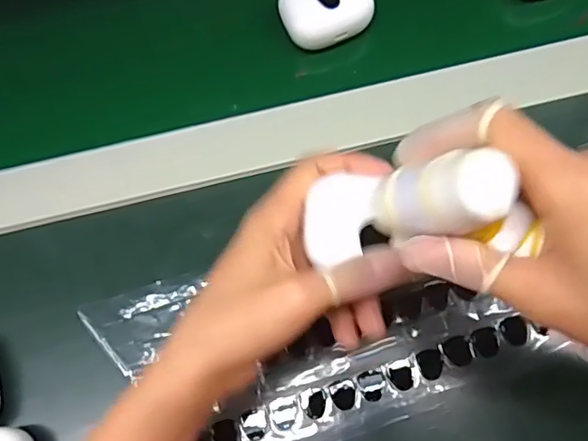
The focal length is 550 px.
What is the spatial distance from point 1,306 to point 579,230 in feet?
1.093

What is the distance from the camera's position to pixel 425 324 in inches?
12.62

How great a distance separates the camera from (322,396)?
311 mm

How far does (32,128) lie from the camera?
0.899 metres

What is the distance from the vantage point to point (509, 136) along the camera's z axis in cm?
19.0

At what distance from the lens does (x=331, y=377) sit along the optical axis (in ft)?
1.031

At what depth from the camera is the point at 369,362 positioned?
31.6 cm

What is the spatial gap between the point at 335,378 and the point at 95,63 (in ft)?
2.617

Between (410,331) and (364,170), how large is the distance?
0.115 m

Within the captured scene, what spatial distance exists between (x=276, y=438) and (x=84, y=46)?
0.805 m

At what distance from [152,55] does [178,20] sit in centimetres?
7.4

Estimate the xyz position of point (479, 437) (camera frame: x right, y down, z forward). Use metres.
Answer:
(0.109, 0.127, 0.303)

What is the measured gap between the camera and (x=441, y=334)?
31.8 cm

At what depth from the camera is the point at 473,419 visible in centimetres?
30.6

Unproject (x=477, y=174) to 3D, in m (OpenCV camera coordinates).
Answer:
(0.060, -0.014, 0.180)

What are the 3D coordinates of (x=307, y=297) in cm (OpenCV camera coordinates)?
(0.6, 3.2, 21.5)

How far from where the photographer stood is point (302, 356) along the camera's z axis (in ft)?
1.047
